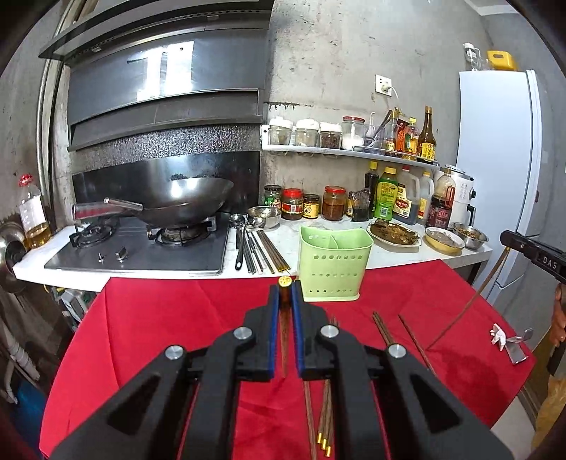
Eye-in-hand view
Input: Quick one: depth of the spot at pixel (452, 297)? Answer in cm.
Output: 42.9 cm
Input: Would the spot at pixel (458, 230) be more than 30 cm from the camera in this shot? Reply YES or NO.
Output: YES
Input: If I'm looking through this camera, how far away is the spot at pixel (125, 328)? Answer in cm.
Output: 31.5 cm
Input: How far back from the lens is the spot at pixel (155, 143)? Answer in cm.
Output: 70.2 cm
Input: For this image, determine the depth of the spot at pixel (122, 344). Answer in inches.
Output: 11.1 in
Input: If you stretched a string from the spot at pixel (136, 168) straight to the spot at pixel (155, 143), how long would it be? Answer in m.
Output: 0.134 m
